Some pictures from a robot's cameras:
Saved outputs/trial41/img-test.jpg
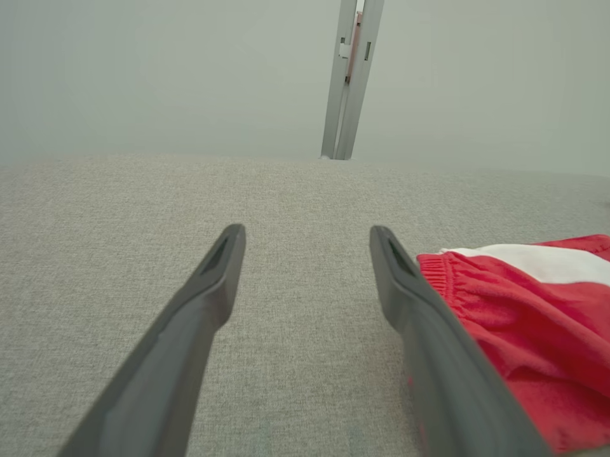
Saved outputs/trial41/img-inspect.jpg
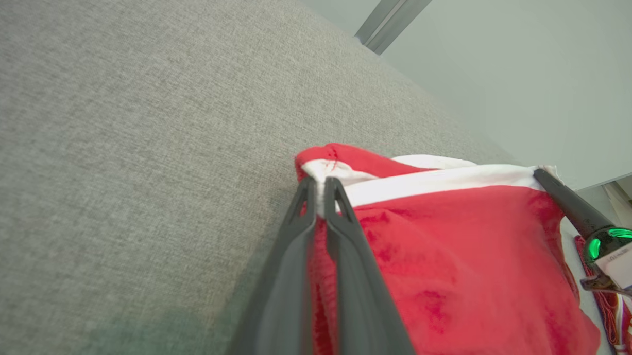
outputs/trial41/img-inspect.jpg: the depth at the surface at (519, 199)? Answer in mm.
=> 252 mm.
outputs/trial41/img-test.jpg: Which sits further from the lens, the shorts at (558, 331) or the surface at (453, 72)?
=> The surface at (453, 72).
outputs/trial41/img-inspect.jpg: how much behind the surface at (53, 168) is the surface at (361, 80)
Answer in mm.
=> 138 mm.
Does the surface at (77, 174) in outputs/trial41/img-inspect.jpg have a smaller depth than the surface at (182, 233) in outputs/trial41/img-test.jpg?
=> Yes.
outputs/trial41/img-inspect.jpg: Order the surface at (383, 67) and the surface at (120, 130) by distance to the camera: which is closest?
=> The surface at (120, 130).
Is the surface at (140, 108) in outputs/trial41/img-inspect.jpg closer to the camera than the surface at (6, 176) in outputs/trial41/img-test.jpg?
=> Yes.
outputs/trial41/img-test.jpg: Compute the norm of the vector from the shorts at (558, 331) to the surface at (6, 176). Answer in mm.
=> 522 mm.
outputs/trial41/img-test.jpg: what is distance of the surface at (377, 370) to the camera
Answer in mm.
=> 194 mm.
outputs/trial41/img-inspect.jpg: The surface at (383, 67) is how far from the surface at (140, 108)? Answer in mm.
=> 236 mm.
